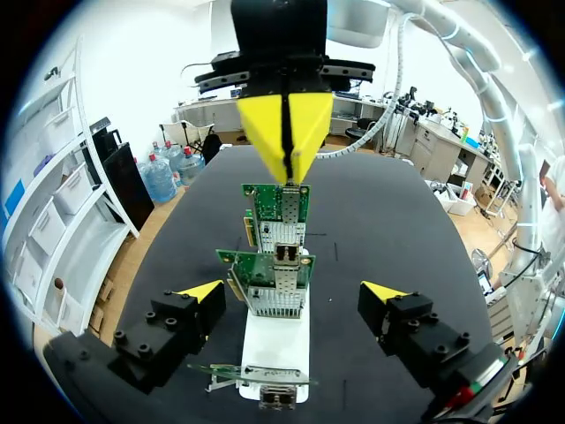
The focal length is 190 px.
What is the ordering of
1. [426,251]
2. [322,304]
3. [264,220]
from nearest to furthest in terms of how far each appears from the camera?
[264,220], [322,304], [426,251]

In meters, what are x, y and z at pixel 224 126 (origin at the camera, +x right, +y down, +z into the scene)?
(-1.118, -1.498, 2.723)

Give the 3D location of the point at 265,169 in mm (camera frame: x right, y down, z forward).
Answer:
(-70, -125, 484)

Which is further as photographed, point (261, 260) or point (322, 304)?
point (322, 304)

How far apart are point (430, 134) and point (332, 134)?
5.165ft

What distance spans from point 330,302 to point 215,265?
0.18 m

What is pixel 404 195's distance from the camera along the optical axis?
1.380 feet

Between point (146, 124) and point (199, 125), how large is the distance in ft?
4.06

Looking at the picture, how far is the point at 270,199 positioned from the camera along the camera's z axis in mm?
181

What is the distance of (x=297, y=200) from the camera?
0.17 meters

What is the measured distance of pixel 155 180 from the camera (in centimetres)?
134.5

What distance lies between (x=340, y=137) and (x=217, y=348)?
115.68 inches

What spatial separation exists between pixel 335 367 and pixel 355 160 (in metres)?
0.54

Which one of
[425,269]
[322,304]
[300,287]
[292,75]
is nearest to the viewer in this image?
[292,75]

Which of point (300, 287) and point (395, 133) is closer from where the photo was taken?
point (300, 287)

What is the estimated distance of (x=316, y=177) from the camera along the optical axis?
1.509 feet

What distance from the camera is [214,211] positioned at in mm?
361

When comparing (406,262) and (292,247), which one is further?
(406,262)

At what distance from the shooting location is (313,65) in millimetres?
101

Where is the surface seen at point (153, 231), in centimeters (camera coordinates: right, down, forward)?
(-116.4, 13.4, 124.8)

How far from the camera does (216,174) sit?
1.534ft

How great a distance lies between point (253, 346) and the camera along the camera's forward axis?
0.17m

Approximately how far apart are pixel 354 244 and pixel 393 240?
0.08m
